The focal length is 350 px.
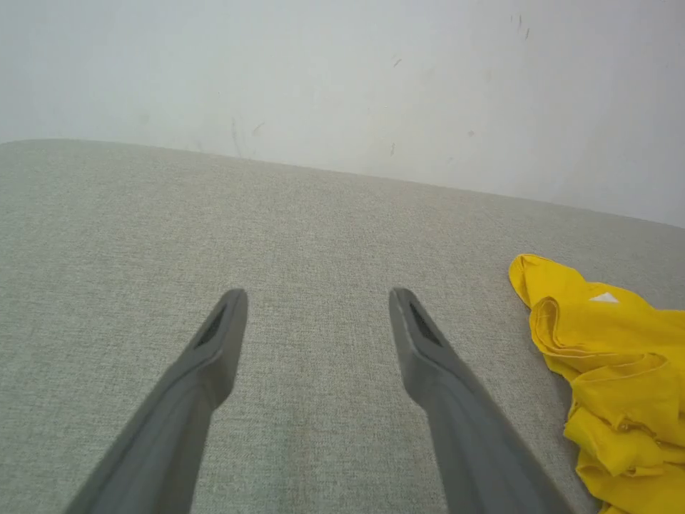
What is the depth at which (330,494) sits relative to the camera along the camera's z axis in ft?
0.521

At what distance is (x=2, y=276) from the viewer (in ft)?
0.697

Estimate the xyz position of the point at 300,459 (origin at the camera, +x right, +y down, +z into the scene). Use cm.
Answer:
(-2.0, 9.4, 16.5)

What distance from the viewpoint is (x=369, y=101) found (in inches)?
21.92

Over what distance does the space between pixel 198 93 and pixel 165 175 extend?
0.799ft

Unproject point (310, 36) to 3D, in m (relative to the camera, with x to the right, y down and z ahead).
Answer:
(-0.047, -0.318, 0.495)

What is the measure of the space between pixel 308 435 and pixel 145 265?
0.158 metres

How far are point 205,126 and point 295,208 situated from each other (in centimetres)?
33.6

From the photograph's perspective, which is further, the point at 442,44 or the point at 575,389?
the point at 442,44

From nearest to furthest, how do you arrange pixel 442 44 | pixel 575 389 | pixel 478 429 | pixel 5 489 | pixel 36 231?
pixel 478 429, pixel 5 489, pixel 575 389, pixel 36 231, pixel 442 44

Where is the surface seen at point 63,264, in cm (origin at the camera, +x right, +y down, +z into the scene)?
(-18.8, 0.5, 22.8)

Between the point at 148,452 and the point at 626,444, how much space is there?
0.212 m

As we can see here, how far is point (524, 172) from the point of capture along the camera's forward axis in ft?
2.128

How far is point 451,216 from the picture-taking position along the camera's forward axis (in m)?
0.378

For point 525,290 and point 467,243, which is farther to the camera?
point 467,243

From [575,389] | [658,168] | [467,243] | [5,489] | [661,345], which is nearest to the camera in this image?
[5,489]

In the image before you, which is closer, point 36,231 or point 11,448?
point 11,448

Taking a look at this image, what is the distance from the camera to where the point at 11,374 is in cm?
16.8

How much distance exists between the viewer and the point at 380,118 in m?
0.574

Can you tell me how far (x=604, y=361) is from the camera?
0.196 metres

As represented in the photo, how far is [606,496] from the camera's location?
0.542ft

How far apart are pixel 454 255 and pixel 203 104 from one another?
0.461m

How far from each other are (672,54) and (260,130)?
670mm
